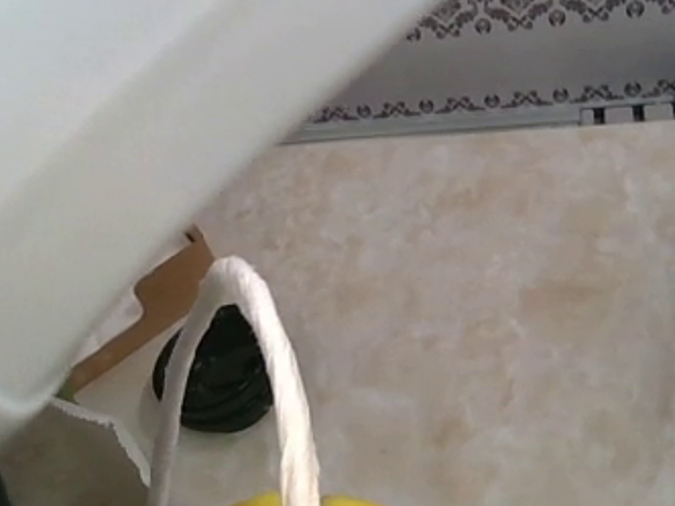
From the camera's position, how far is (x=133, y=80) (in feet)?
0.29

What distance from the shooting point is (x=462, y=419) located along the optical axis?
48.3 centimetres

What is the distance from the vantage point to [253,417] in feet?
1.65

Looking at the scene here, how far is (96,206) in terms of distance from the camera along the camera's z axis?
0.303ft

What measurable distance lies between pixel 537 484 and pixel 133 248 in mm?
394

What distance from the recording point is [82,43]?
0.08 metres

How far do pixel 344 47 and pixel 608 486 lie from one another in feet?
1.29

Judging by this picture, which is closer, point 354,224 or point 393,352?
point 393,352

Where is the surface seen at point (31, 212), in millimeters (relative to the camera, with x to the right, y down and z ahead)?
(-34, -4, 87)

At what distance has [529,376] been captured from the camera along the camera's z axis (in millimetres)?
492

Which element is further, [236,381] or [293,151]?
[293,151]

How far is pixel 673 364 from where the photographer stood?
0.48 m

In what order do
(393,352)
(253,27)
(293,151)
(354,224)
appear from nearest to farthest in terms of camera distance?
(253,27)
(393,352)
(354,224)
(293,151)

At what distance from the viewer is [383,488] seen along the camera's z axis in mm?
465

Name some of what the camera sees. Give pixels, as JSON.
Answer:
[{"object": "white cord", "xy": [289, 439]}]

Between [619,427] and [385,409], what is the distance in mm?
136

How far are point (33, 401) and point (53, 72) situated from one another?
0.138ft

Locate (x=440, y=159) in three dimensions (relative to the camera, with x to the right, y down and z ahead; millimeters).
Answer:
(81, -74, 642)
